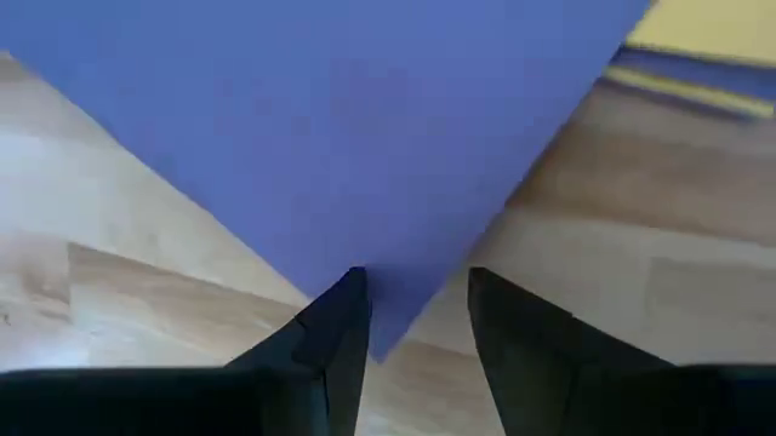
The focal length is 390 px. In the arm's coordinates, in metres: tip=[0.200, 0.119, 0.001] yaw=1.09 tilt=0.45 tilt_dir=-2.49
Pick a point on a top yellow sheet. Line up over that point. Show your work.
Top yellow sheet: pixel (720, 30)
Going straight down, the gripper lands at: (436, 275)
Error right in the picture ≈ 0.062 m
Error up in the picture ≈ 0.064 m
Picture right, in the arm's axes = (cos(yaw), sin(yaw)) = (cos(1.09), sin(1.09)) = (0.462, 0.887)
Picture up, in the arm's axes = (-sin(yaw), cos(yaw)) = (-0.887, 0.462)
Move = error right * picture right + error up * picture up = 0.062 * (0.462, 0.887) + 0.064 * (-0.887, 0.462) = (-0.028, 0.085) m
New position = tip + move = (0.200, 0.119) + (-0.028, 0.085) = (0.172, 0.204) m
Distance to move = sqrt((-0.028)^2 + 0.085^2) = 0.089 m
Lined up before moving (within 0.02 m)? 0.089 >= 0.02, so no
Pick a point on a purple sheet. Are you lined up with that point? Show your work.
Purple sheet: pixel (348, 120)
Going straight down, the gripper lands at: (436, 275)
Error right in the picture ≈ -0.028 m
Error up in the picture ≈ 0.046 m
Picture right, in the arm's axes = (cos(yaw), sin(yaw)) = (cos(1.09), sin(1.09)) = (0.462, 0.887)
Picture up, in the arm's axes = (-sin(yaw), cos(yaw)) = (-0.887, 0.462)
Move = error right * picture right + error up * picture up = -0.028 * (0.462, 0.887) + 0.046 * (-0.887, 0.462) = (-0.054, -0.004) m
New position = tip + move = (0.200, 0.119) + (-0.054, -0.004) = (0.146, 0.115) m
Distance to move = sqrt((-0.054)^2 + (-0.004)^2) = 0.054 m
Lined up (within 0.02 m)? 0.054 >= 0.02, so no
